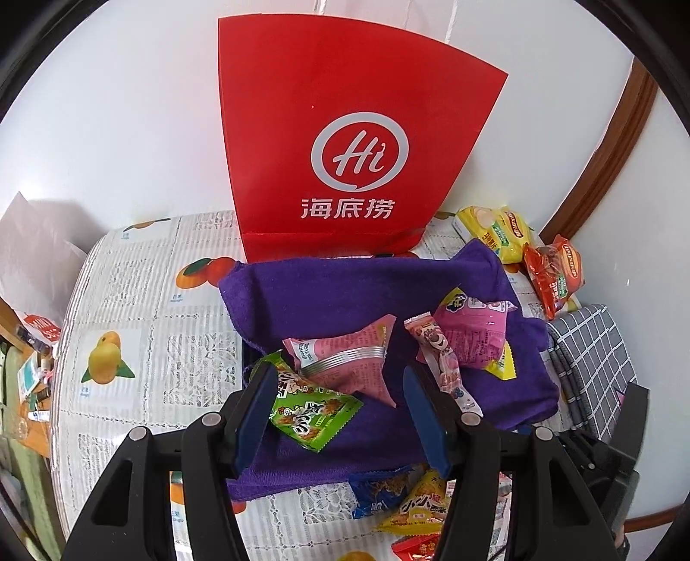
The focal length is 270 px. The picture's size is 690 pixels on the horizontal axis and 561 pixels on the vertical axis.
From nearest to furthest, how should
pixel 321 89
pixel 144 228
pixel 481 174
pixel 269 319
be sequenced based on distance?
pixel 321 89, pixel 269 319, pixel 144 228, pixel 481 174

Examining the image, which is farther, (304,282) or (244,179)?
(304,282)

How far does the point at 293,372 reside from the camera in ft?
0.681

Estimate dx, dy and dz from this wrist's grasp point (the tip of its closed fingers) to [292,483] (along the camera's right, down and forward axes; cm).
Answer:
(-3.6, 10.5, 3.3)

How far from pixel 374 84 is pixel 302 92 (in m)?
0.051

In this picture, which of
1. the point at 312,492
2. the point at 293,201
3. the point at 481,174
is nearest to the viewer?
the point at 312,492

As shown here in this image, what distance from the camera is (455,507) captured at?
0.043 metres

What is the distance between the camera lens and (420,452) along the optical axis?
0.612ft

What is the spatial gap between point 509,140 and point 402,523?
52.2 centimetres

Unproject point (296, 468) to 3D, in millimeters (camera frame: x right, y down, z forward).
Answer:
(-33, 128, 170)

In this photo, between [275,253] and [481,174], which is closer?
[275,253]

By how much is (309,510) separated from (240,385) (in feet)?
0.433

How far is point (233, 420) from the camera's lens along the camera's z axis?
7.4 cm

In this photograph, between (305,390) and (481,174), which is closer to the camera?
(305,390)

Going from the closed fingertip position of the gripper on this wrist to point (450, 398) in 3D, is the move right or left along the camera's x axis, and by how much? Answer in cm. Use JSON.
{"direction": "right", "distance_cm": 4.1}

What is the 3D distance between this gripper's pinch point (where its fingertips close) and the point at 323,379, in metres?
0.078

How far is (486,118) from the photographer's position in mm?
169

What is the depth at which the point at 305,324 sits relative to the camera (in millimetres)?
270

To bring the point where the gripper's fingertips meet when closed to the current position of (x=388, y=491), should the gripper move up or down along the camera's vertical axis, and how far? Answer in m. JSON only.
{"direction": "down", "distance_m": 0.120}

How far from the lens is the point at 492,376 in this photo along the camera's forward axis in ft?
0.862

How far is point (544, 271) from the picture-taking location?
13.06 inches

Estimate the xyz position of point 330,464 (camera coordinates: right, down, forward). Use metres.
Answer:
(-0.007, 0.128, 0.177)

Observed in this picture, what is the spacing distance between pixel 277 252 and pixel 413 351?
0.620 feet

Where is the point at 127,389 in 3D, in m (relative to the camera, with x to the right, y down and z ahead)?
(-0.221, 0.093, 0.196)

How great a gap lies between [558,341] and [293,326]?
359mm

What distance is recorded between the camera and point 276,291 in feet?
0.884

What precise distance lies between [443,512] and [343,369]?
144 millimetres
